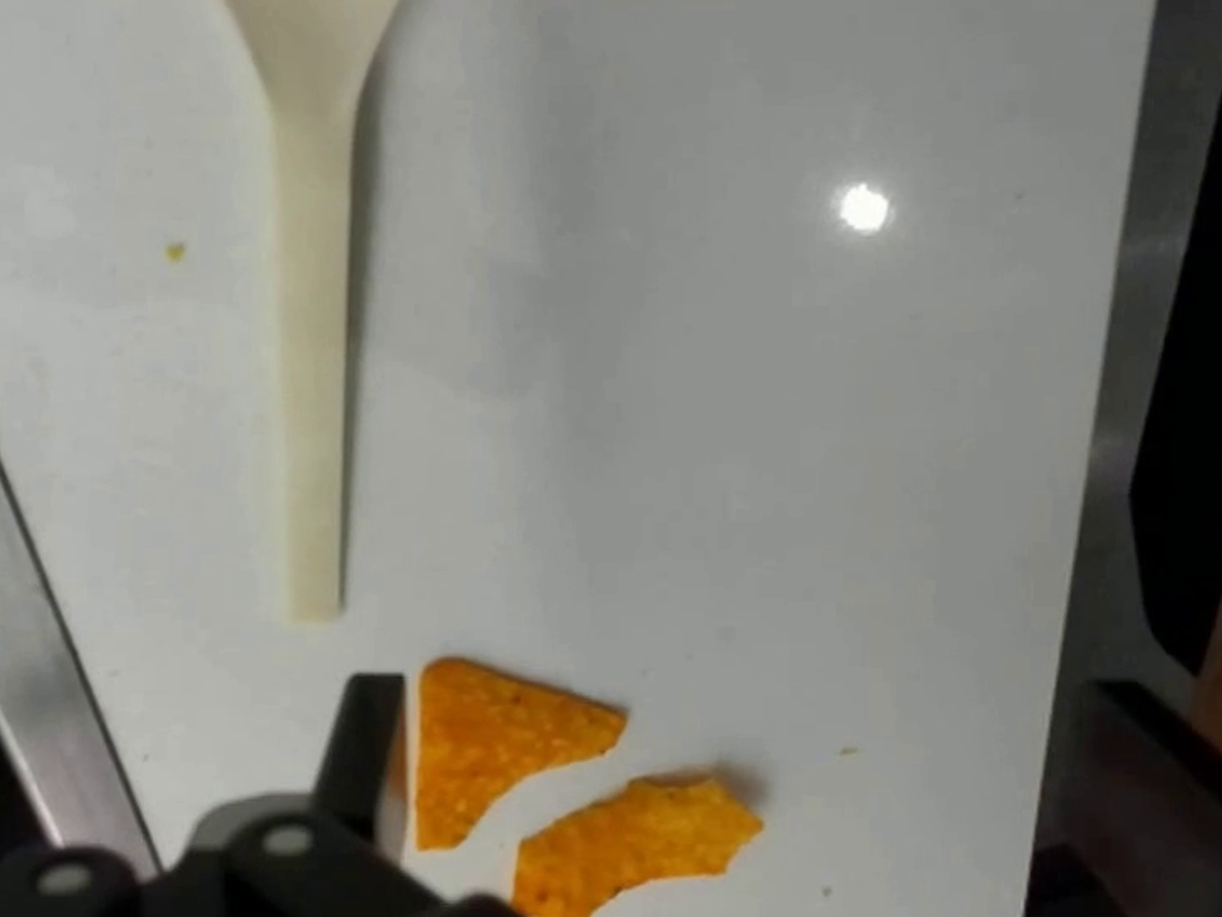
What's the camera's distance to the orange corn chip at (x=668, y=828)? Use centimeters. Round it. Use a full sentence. Seen from the camera, the orange corn chip at (x=668, y=828) lies at a depth of 27 cm.
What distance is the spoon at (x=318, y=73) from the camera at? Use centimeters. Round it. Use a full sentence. The spoon at (x=318, y=73) has a depth from the camera of 17 cm.
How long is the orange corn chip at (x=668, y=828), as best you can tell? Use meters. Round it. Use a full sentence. The real-world length of the orange corn chip at (x=668, y=828) comes to approximately 0.05 m.
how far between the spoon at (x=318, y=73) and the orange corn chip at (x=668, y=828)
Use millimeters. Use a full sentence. Taking depth into account, the spoon at (x=318, y=73) and the orange corn chip at (x=668, y=828) are 171 mm apart.
